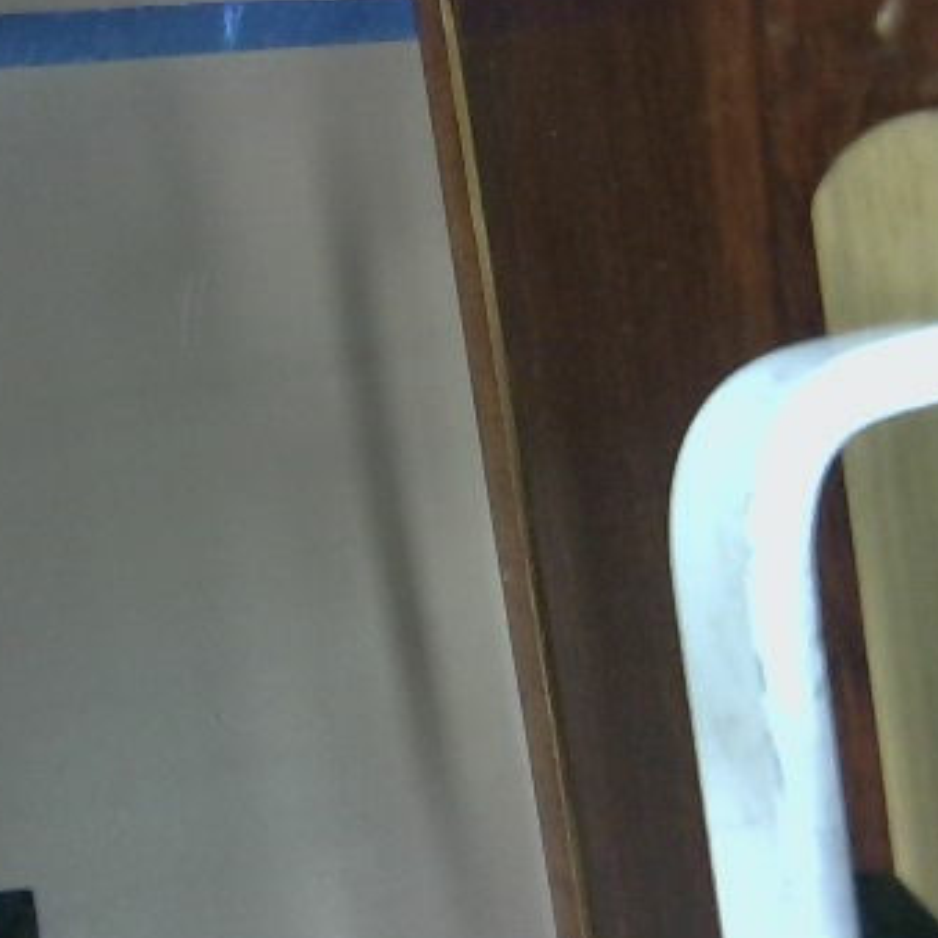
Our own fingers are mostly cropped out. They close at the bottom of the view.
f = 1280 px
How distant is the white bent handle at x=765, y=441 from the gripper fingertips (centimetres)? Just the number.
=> 7.2
